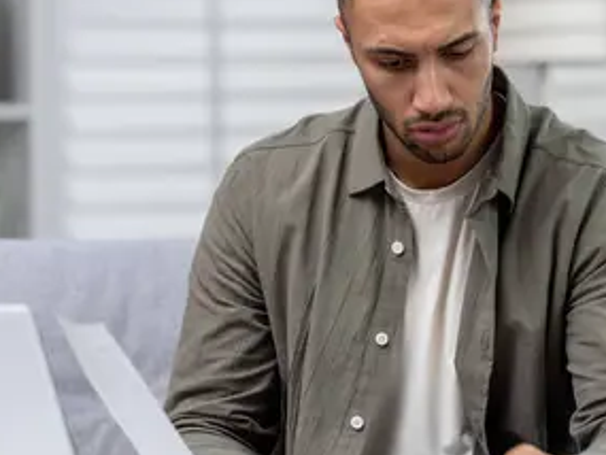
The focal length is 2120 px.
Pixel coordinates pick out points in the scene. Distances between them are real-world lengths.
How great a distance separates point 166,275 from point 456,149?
0.75 m

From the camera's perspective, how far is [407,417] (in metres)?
2.08

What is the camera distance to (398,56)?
6.56ft

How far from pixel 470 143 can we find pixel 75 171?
2.30 meters

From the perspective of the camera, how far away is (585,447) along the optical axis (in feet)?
6.56

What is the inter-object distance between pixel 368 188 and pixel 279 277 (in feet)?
0.43

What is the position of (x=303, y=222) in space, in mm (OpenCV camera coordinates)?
(0, -5, 2165)

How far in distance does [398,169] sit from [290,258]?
145 millimetres

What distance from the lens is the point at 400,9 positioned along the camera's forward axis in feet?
6.52

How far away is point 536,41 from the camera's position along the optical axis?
3.98 metres

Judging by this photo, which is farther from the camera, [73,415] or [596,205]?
[73,415]

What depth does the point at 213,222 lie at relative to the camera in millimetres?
2213

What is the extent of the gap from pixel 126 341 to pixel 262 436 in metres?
0.54

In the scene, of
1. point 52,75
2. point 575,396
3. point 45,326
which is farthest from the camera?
point 52,75

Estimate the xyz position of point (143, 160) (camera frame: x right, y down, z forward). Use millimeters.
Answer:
(-325, -137, 4344)

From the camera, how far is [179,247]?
9.01ft

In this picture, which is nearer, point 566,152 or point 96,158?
point 566,152

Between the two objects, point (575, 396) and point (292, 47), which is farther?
point (292, 47)

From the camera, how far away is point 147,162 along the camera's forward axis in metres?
4.34

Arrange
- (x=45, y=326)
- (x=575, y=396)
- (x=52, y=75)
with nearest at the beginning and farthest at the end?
(x=575, y=396) → (x=45, y=326) → (x=52, y=75)

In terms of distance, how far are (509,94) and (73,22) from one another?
2.27 m

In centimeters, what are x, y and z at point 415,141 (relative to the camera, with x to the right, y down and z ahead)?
(11, -8, 203)

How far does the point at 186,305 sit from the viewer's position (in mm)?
2437
